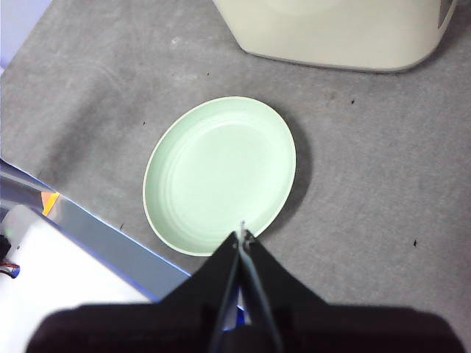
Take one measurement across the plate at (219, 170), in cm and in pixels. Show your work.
Physical size ~ 19.7 cm
Edge pixels: (144, 205), (293, 143)
Apparent size = sqrt((293 - 144)**2 + (205 - 143)**2) = 161 px
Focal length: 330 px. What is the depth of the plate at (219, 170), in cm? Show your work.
Distance = focal length * physical size / apparent size = 330 * 19.7 / 161 = 40.4 cm
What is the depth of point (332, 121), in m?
0.378
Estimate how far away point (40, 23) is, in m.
0.763
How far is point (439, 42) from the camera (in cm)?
36.0
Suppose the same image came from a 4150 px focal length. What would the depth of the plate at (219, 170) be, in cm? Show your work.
Distance = focal length * physical size / apparent size = 4150 * 19.7 / 161 = 507.8 cm
